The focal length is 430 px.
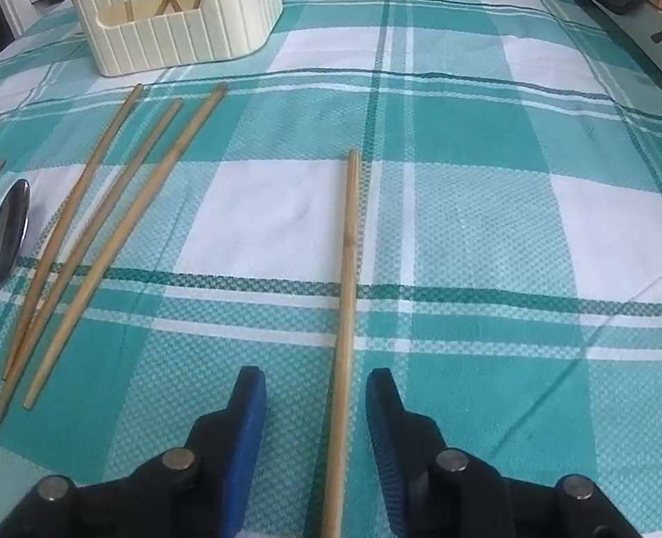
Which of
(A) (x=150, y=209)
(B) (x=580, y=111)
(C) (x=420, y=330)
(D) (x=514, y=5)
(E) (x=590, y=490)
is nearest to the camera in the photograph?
(E) (x=590, y=490)

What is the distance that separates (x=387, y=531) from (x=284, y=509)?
34 millimetres

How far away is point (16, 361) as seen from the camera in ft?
0.492

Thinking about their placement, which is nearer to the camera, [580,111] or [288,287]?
[288,287]

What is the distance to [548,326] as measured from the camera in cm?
15.1

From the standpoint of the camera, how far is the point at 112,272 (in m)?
0.181

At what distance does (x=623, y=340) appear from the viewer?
14.3 cm

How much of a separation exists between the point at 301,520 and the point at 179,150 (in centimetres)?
19.7

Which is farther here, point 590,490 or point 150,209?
point 150,209

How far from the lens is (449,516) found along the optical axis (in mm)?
70

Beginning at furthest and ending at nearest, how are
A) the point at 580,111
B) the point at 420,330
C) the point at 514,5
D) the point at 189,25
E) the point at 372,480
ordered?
the point at 514,5 → the point at 189,25 → the point at 580,111 → the point at 420,330 → the point at 372,480

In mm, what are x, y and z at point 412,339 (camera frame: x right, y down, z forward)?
(30, 26, 154)

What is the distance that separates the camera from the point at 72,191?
0.216 metres

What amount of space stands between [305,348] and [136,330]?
72 millimetres

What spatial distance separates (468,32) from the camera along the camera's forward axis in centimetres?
30.1

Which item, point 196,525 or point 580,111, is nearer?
point 196,525

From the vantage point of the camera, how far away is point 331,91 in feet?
0.831

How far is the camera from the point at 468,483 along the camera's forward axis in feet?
0.239

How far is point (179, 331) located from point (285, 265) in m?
0.052

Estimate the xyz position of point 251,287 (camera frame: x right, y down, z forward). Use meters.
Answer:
(-0.033, 0.008, 0.172)

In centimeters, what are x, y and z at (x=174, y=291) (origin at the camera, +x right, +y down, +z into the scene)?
(-6.7, 1.0, 17.3)

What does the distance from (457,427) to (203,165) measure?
180mm

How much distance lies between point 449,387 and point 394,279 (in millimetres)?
50
